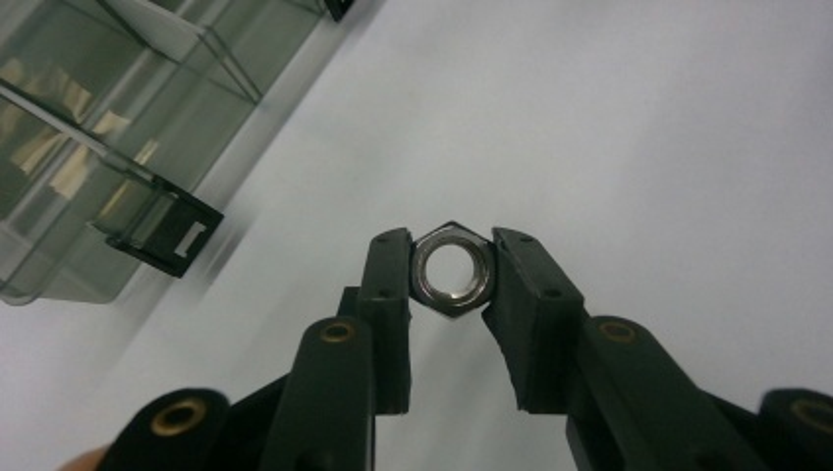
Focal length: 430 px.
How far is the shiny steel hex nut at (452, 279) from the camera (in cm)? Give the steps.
Actual size ≈ 2.0 cm
Edges: (452, 222), (452, 316)
Size in the image = 316 - 222 = 94 px
Distance = focal length * actual size / size in the image = 430 * 2.0 / 94 = 9.1 cm
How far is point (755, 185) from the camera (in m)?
0.148
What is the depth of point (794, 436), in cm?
5.2
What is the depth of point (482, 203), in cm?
15.6
